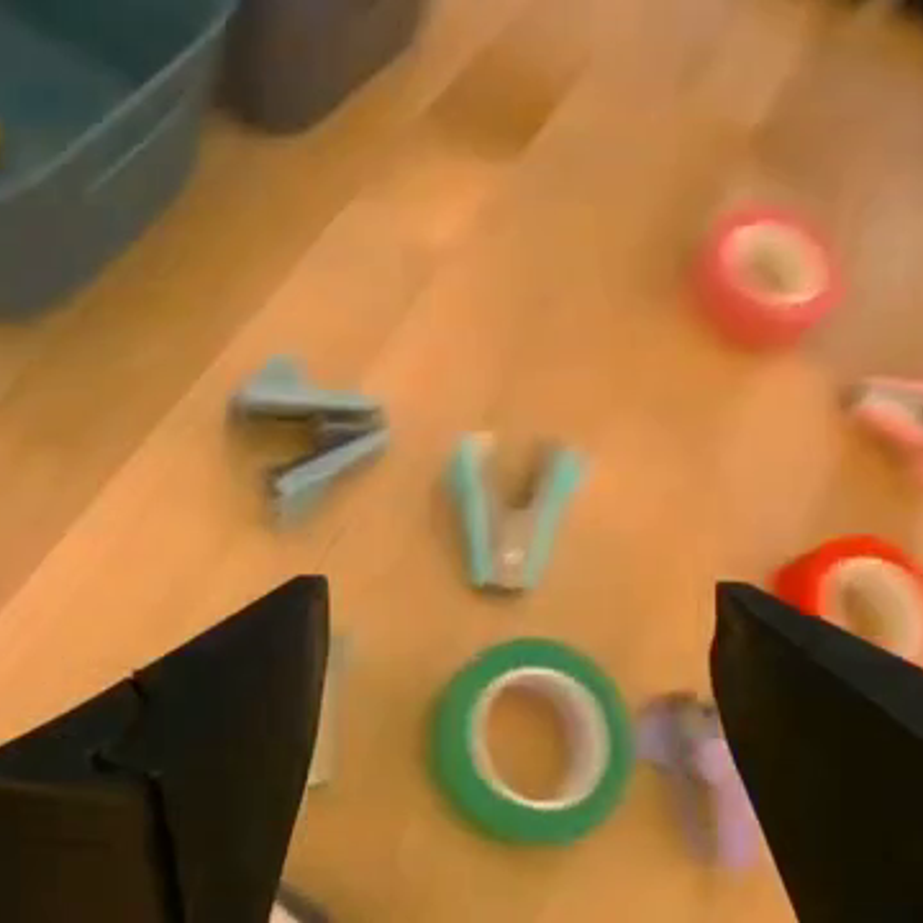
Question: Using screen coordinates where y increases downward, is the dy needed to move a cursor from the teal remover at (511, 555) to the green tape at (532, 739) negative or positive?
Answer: Positive

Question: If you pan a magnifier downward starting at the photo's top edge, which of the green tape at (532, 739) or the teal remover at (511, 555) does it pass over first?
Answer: The teal remover

